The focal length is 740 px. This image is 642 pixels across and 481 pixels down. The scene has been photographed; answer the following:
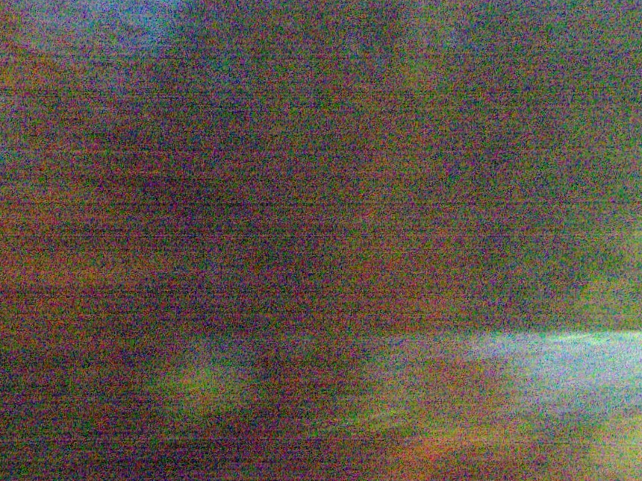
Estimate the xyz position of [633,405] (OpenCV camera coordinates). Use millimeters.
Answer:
(3936, 2031, 9722)

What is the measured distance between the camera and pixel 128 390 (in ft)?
34.3

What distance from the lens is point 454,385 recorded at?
482 inches

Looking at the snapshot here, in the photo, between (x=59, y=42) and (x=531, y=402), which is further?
(x=531, y=402)

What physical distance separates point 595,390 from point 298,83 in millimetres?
9325

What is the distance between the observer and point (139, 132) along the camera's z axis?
5.69 m

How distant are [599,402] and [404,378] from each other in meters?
4.63

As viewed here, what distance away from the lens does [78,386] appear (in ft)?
25.4

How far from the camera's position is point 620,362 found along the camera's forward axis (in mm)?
14840

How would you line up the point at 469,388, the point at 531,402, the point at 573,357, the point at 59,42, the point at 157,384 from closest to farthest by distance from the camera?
the point at 59,42, the point at 157,384, the point at 531,402, the point at 469,388, the point at 573,357

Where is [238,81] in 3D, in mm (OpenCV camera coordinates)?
(-373, -680, 3308)

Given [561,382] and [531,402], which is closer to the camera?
[531,402]

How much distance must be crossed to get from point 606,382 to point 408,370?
7600 millimetres

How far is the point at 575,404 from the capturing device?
10.3 metres

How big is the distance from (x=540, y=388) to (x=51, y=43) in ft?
33.9

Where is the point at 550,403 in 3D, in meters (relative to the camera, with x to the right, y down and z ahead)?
(3.15, 2.19, 10.51)

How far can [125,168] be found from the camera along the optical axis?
19.6 ft

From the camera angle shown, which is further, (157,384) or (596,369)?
(596,369)

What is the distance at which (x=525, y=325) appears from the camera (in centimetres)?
2511

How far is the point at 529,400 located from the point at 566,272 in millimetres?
22803

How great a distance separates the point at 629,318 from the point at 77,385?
22.7 metres

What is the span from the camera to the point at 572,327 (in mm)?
24282

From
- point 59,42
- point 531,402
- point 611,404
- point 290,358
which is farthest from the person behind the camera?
point 531,402
